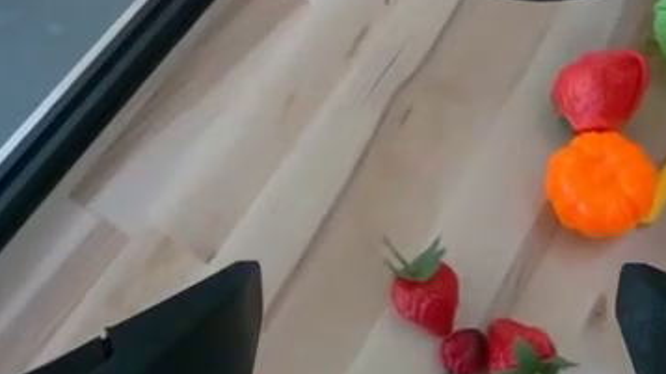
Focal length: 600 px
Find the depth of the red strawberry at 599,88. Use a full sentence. The camera depth at the red strawberry at 599,88 is 28.9 cm.
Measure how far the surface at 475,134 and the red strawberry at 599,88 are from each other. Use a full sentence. The 3D distance between the surface at 475,134 and the red strawberry at 599,88 comes to 7.0 cm.
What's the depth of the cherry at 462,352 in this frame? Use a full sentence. The cherry at 462,352 lies at roughly 27.1 cm from the camera.
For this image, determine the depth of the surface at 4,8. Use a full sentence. The camera sees the surface at 4,8 at a depth of 146.0 cm.
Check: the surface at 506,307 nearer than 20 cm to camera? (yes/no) no
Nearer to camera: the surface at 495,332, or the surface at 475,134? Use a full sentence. Comparing how far the surface at 495,332 and the surface at 475,134 are from the camera, the nearer is the surface at 495,332.
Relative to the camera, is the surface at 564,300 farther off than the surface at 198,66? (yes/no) no
